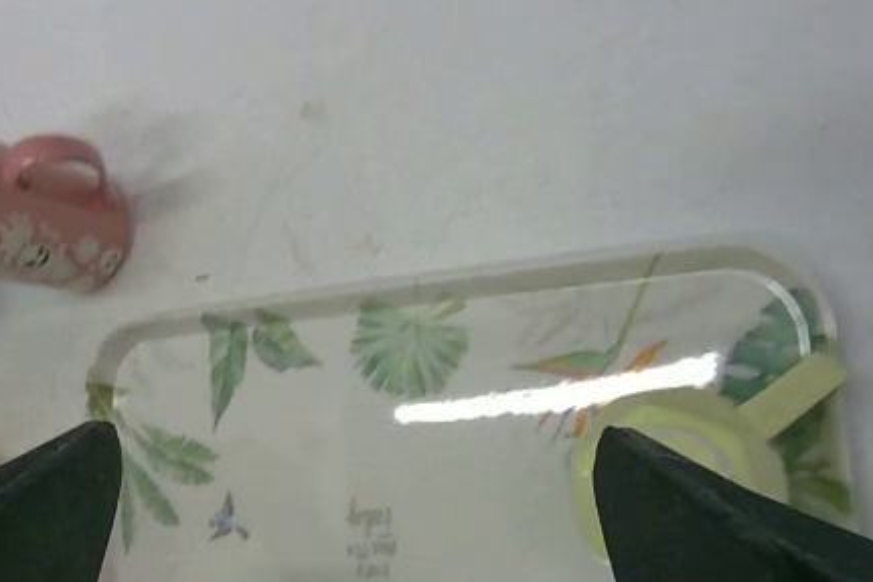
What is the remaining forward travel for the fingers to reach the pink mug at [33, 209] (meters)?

0.29 m.

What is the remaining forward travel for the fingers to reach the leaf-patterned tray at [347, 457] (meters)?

0.16 m.

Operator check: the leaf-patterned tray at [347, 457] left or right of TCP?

It's left for the leaf-patterned tray at [347, 457].

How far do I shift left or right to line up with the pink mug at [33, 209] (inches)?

Estimate: 8 in to the left.

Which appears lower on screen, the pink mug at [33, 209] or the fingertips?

In the image, the fingertips appear lower than the pink mug at [33, 209].

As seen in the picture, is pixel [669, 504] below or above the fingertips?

In the picture, pixel [669, 504] is below the fingertips.

